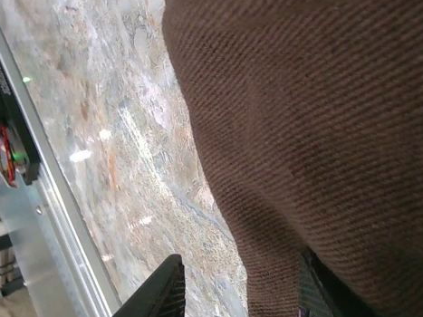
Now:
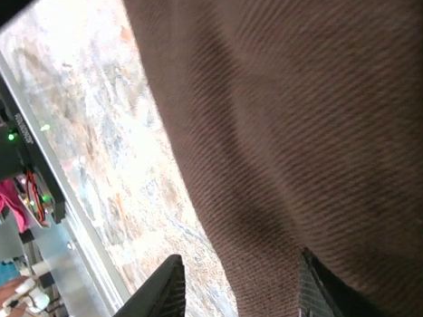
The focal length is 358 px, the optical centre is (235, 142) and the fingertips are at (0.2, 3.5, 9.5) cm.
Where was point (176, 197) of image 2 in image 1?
[193, 174]
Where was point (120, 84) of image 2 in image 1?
[141, 36]
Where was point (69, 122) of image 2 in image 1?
[62, 75]
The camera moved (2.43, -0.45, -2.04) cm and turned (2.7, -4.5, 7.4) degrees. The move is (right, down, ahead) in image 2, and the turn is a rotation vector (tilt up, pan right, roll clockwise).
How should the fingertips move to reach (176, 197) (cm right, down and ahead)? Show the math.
Match in image 1: (193, 174)
Lens distortion: small
Corrected for the turn = (193, 174) rotated by (-2.7, 4.5, -7.4) degrees = (227, 194)
Parallax in x = 227 - 176 = 51 px
Pixels from centre = 227 - 235 = -8 px
Depth = (focal length · move right - pixels from centre · move ahead) / parallax = (358 · 2.43 - (-8) · (-2.04)) / 51 = (869.94 - 16.32) / 51 = 853.62 / 51 = 16.7 cm
Right of the camera = (x - centre x) · depth / focal length = (176 - 235) · 16.7 / 358 = -2.8 cm
Down from the camera = (y - centre y) · depth / focal length = (197 - 142) · 16.7 / 358 = 2.6 cm
From the fingertips = (right, down, depth) - fingertips = (-2.8, 2.6, 16.7) - (0.2, 3.5, 9.5) = (-3.0, -0.9, 7.2) cm
If I closed now, would that point be between the fingertips? no
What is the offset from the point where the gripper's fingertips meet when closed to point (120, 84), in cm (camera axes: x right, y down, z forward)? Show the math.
Match in image 1: (141, 36)
Lens distortion: small
Corrected for the turn = (141, 36) rotated by (-2.7, 4.5, -7.4) degrees = (160, 67)
Parallax in x = 160 - 120 = 40 px
Pixels from centre = 160 - 235 = -75 px
Depth = (focal length · move right - pixels from centre · move ahead) / parallax = (358 · 2.43 - (-75) · (-2.04)) / 40 = (869.94 - 153) / 40 = 716.94 / 40 = 17.9 cm
Right of the camera = (x - centre x) · depth / focal length = (120 - 235) · 17.9 / 358 = -5.8 cm
Down from the camera = (y - centre y) · depth / focal length = (84 - 142) · 17.9 / 358 = -2.9 cm
From the fingertips = (right, down, depth) - fingertips = (-5.8, -2.9, 17.9) - (0.2, 3.5, 9.5) = (-6.0, -6.4, 8.4) cm
If I closed now, would that point be between the fingertips? no
